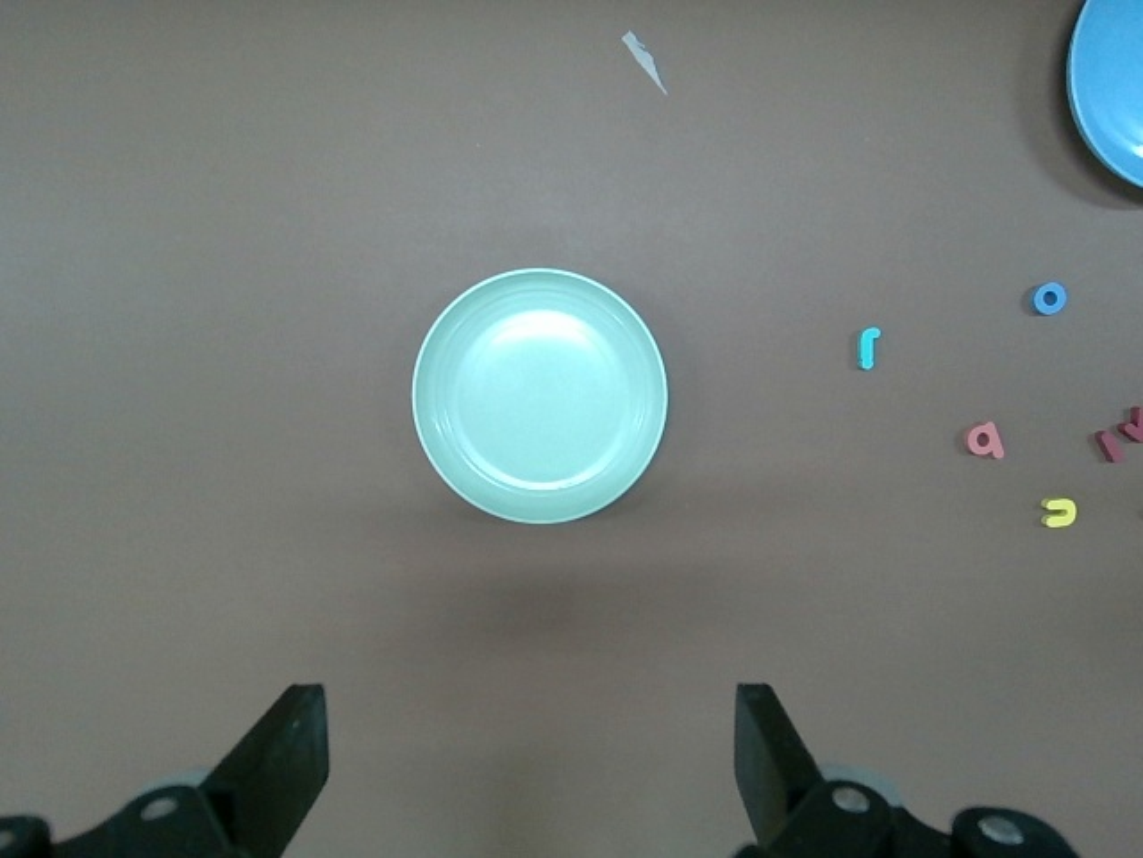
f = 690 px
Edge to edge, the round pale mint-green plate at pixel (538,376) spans 19.6cm.
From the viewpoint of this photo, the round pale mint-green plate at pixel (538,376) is 55.1cm away.
